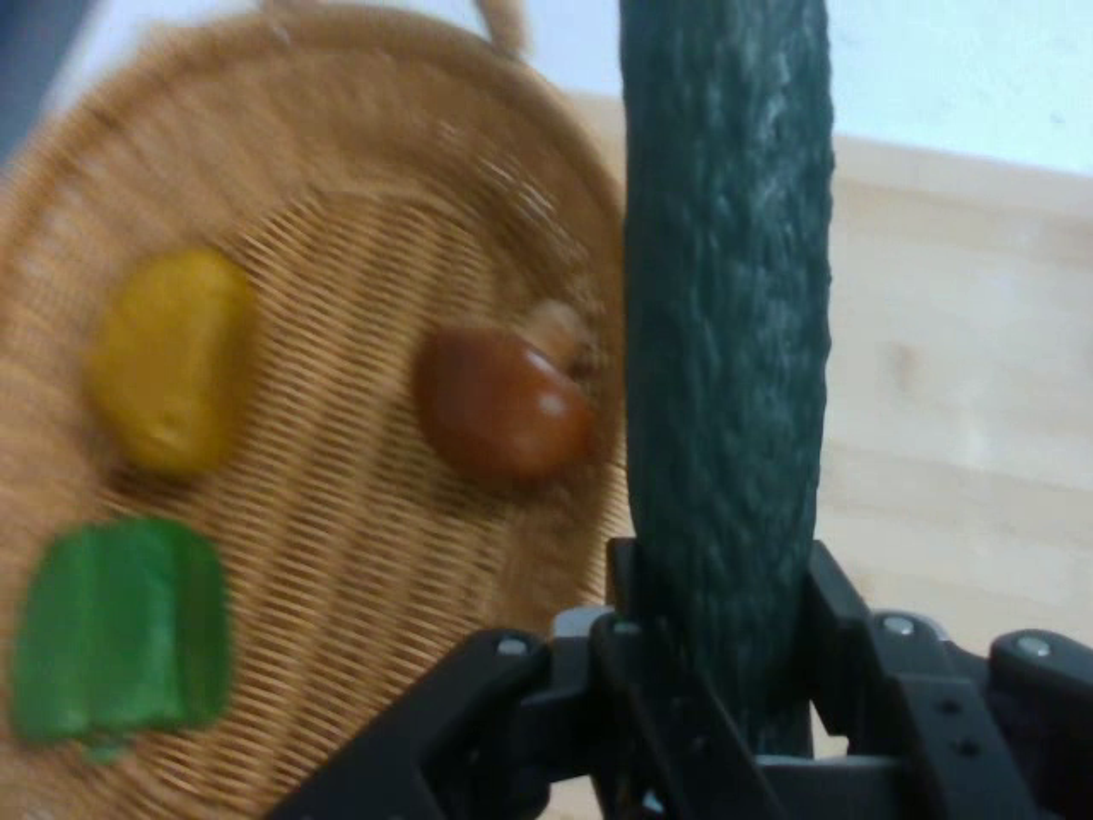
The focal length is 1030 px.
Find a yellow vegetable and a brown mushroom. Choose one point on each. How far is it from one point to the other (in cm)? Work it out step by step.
Yellow vegetable: at (169, 357), depth ≈ 39.5 cm
Brown mushroom: at (502, 400), depth ≈ 37.1 cm
Gap in the image plane ≈ 12.9 cm
Depth gap = 39.5 - 37.1 = 2.4 cm
Distance = √(gap in the image plane² + depth gap²) = √(12.9² + 2.4²) = 13.1 cm
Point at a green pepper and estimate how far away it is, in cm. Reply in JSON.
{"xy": [118, 629], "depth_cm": 36.6}
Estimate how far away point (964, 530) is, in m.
0.419
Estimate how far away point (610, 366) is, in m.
0.401
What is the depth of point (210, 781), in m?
0.407
